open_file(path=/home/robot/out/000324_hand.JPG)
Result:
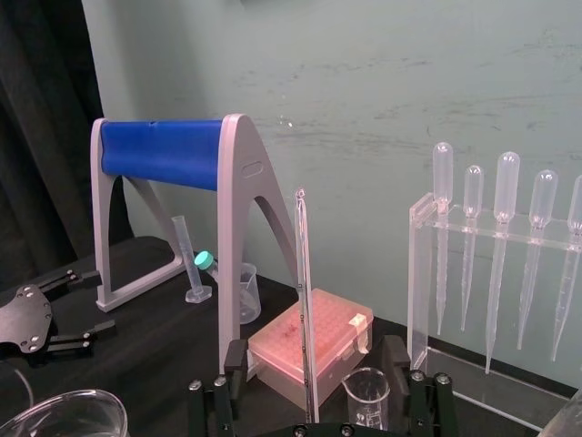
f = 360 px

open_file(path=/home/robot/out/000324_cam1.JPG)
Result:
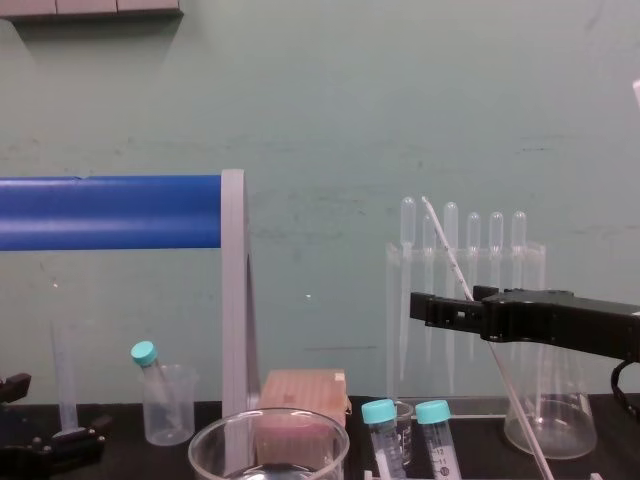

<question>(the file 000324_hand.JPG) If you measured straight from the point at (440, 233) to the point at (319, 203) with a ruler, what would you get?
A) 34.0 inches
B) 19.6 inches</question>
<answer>B)</answer>
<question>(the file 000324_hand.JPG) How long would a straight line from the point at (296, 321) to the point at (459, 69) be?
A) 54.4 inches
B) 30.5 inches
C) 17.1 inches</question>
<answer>C)</answer>
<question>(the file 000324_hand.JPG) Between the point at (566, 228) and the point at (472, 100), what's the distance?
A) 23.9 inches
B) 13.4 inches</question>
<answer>B)</answer>
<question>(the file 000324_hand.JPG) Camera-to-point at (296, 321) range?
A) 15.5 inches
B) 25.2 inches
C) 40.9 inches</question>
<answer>A)</answer>
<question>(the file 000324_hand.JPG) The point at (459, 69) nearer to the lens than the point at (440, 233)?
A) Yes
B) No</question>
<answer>B)</answer>
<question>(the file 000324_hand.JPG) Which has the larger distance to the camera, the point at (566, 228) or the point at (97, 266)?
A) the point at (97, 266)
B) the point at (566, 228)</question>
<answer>A)</answer>
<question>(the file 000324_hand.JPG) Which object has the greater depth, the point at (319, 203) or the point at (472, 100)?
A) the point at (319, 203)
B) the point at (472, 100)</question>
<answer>A)</answer>
